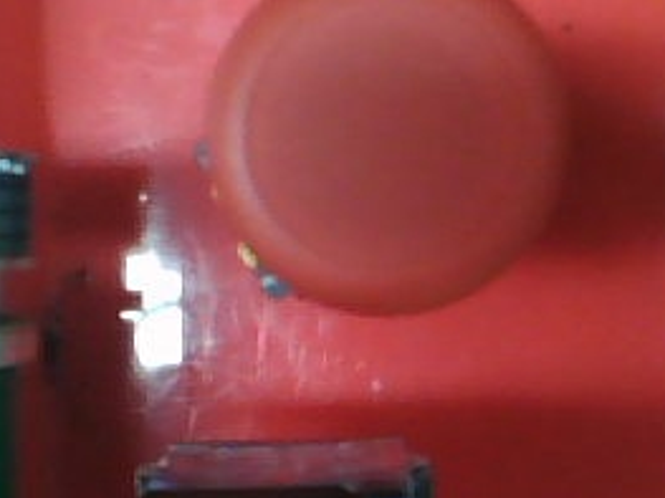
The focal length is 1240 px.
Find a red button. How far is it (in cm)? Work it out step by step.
Position in the image: (390, 107)
Opposite edges: (211, 132), (565, 132)
Apparent size = 565 - 211 = 354 px
True size ~ 3.7 cm
Depth = focal length * true size / apparent size = 1240 * 3.7 / 354 = 13.0 cm
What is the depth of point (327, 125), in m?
0.128
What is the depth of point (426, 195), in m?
0.128
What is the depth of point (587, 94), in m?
0.203
